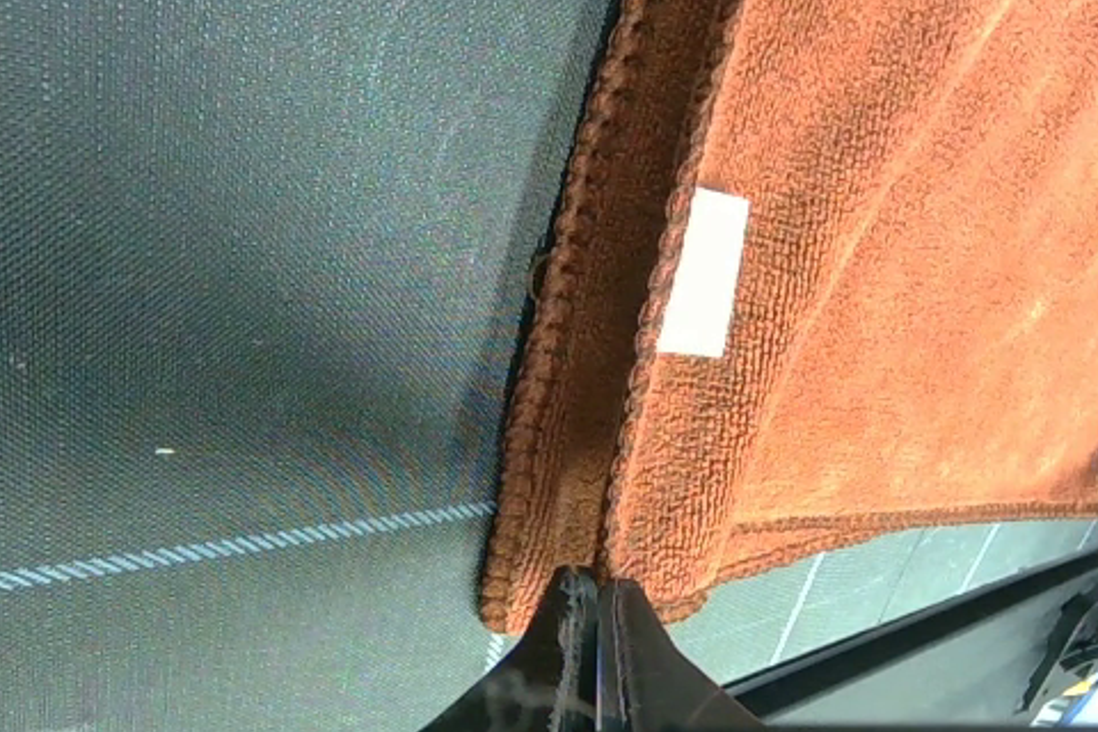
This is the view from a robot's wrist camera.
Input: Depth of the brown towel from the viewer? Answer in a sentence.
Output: Seen from the camera, the brown towel lies at a depth of 0.18 meters.
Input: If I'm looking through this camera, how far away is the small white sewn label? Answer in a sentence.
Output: The range from the camera to the small white sewn label is 0.15 meters.
